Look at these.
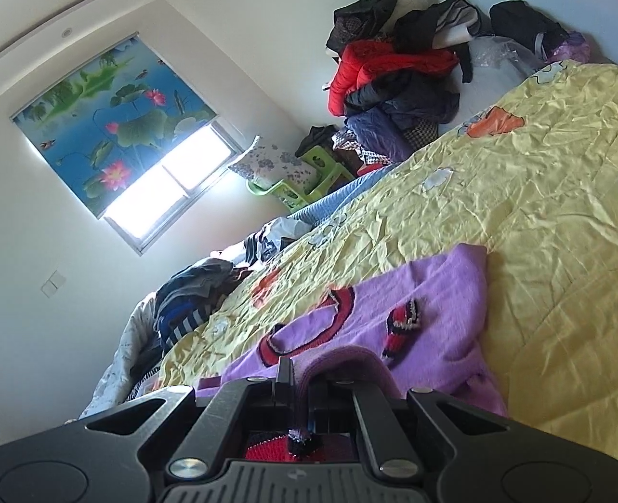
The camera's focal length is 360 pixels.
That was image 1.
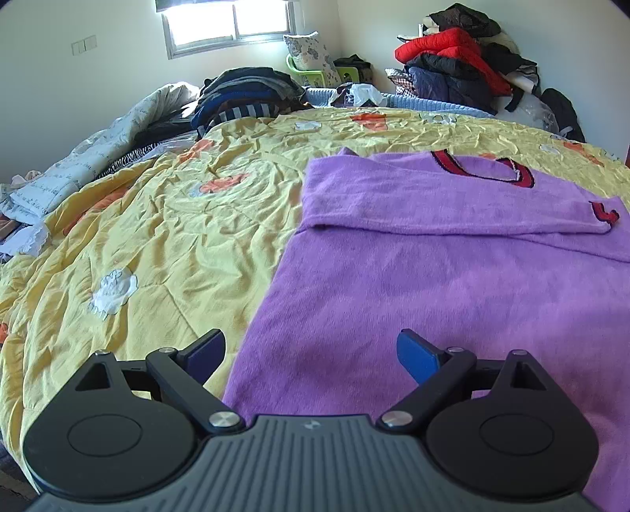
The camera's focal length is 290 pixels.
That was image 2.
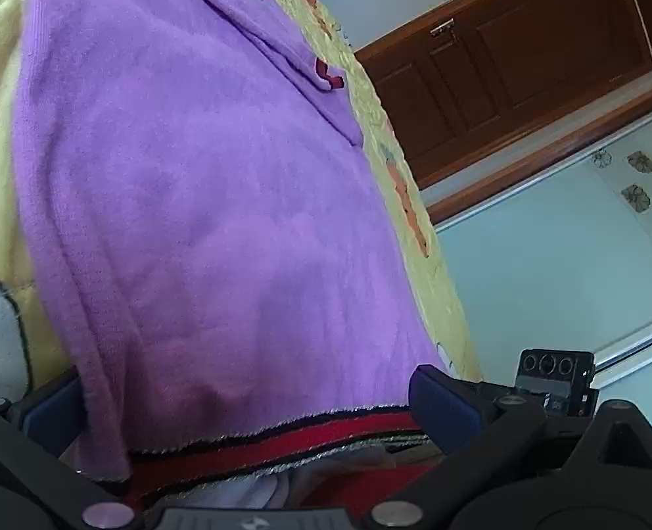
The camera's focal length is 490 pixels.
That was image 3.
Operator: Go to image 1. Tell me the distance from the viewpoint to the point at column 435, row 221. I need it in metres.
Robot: 0.5 m
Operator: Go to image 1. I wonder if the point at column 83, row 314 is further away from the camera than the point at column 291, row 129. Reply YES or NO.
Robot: NO
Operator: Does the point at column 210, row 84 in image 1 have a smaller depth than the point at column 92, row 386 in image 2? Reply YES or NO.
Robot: NO
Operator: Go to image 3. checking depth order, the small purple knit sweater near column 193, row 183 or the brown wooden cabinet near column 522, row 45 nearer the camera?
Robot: The small purple knit sweater
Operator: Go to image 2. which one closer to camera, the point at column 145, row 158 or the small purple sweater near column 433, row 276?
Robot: The small purple sweater near column 433, row 276
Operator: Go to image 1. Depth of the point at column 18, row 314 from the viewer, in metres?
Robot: 1.8 m
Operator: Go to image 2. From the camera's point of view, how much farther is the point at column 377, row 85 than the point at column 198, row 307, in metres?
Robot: 2.1 m
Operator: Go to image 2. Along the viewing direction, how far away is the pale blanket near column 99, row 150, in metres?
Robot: 0.7 m
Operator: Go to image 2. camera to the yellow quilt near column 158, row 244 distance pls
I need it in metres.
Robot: 0.3 m
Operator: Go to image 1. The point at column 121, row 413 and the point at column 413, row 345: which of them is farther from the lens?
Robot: The point at column 413, row 345
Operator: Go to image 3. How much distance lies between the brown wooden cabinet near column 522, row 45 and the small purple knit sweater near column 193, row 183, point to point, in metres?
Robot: 2.6 m
